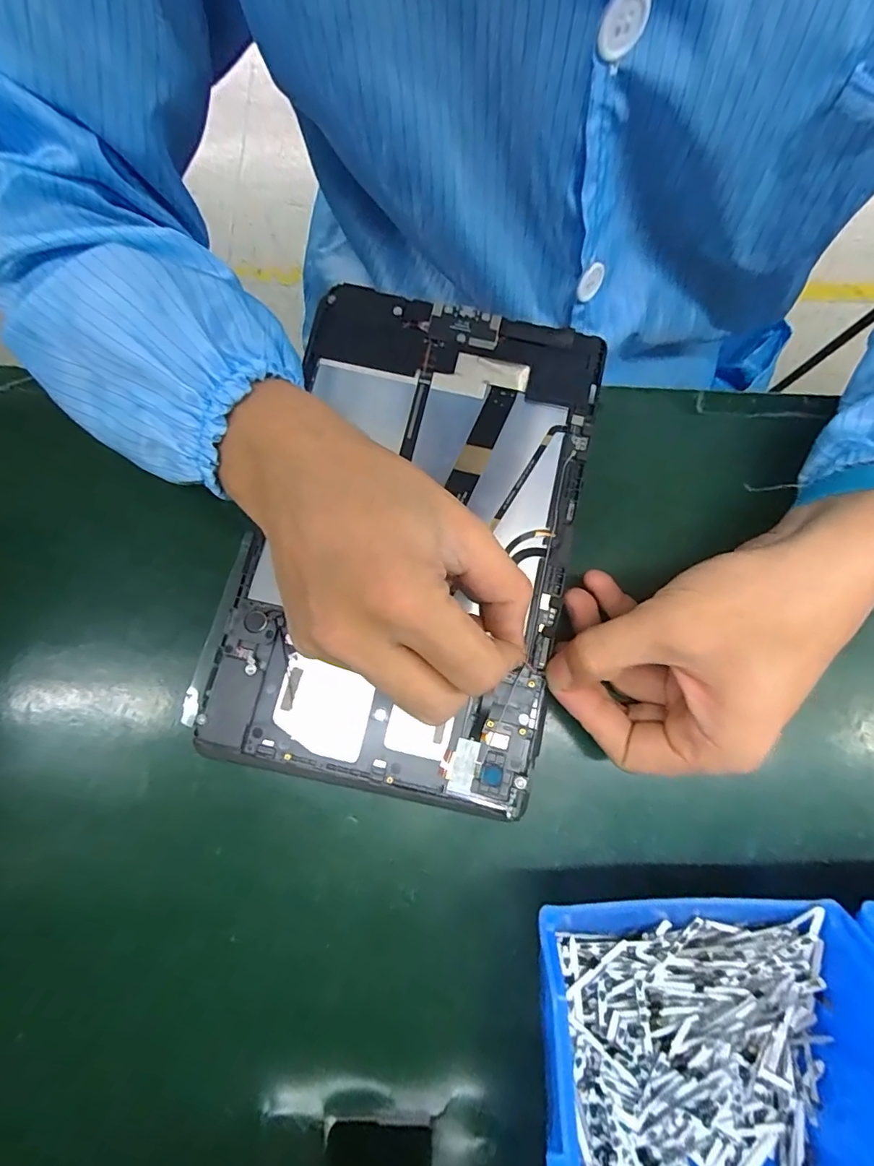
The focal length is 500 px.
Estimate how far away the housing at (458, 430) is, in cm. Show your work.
Endpoints: (452, 306), (350, 786)
Real span: about 23.7 cm
Apparent span = sqrt((452 - 350)^2 + (786 - 306)^2) = 491 px
Distance from the camera = focal length * real span / apparent span = 500 * 23.7 / 491 = 24.1 cm
